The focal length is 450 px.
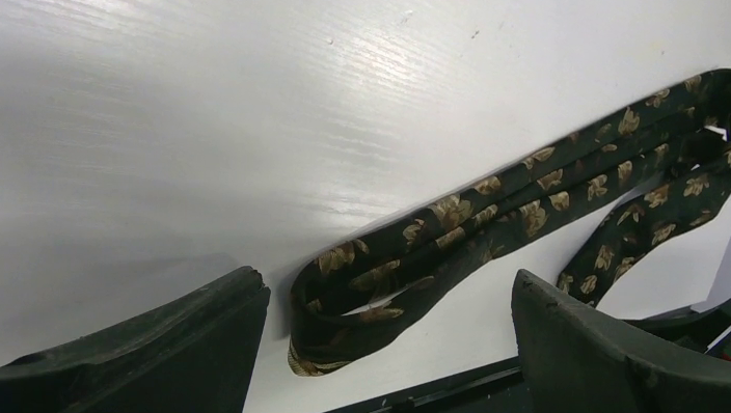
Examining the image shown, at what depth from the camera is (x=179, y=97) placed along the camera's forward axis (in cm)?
14.6

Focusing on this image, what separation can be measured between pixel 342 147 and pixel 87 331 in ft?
0.355

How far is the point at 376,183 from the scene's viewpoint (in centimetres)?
20.1

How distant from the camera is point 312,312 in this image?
0.185 metres

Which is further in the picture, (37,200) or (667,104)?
(667,104)

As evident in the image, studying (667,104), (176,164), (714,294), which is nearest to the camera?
(176,164)

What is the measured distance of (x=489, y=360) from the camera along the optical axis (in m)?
0.301

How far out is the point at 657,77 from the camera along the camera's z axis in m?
0.338

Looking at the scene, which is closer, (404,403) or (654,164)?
(404,403)

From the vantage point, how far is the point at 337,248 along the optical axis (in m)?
0.195

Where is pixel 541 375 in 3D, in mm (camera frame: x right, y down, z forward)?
(45, 44, 111)

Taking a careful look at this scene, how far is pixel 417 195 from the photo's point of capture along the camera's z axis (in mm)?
218

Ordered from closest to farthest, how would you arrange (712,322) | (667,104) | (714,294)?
(712,322), (667,104), (714,294)

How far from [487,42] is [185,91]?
0.143 meters

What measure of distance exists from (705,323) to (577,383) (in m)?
0.247

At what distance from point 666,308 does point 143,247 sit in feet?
1.959

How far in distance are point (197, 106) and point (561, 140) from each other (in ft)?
0.713

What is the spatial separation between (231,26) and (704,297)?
76.5 cm

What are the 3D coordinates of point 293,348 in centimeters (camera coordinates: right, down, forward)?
(-3.0, 6.0, 19.0)

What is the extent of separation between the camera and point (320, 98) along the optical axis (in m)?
0.174

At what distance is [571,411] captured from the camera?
9.0cm

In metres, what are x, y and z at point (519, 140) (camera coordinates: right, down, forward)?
(0.089, -0.038, 0.255)

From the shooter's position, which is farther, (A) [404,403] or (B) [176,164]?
(A) [404,403]
